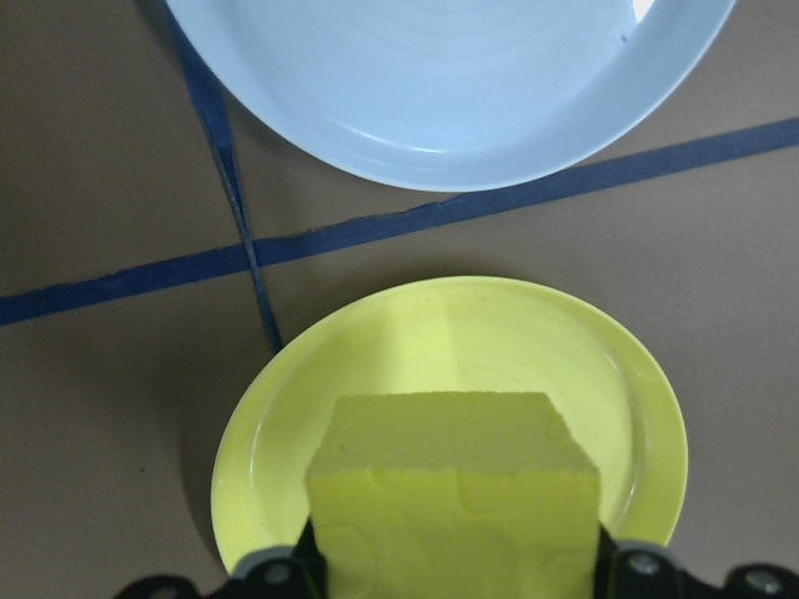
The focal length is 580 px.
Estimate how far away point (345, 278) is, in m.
0.256
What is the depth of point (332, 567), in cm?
12.1
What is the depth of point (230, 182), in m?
0.234
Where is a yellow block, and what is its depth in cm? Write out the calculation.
Position in the image: (447, 496)
Endpoints: (308, 495), (598, 495)
Span in the image = 598 − 308 = 290 px
True span ≈ 5.8 cm
Depth = focal length × true span ÷ span in the image = 580 × 5.8 ÷ 290 = 11.6 cm
